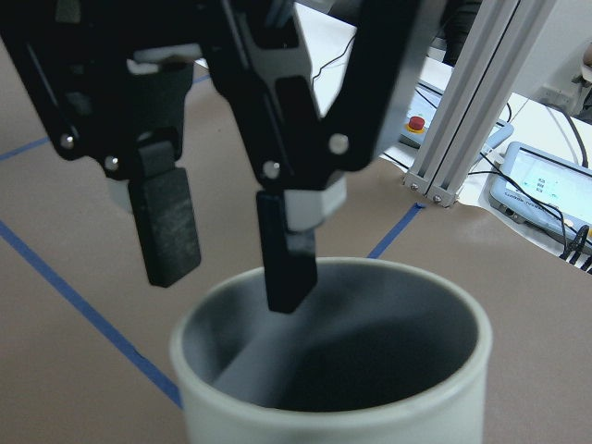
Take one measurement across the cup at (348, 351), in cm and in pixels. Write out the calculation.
Physical size ~ 8.4 cm
Opposite edges: (171, 351), (489, 351)
Size in the image = 489 - 171 = 318 px
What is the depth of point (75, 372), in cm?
33.1
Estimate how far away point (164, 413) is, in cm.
32.0
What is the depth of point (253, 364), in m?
0.15
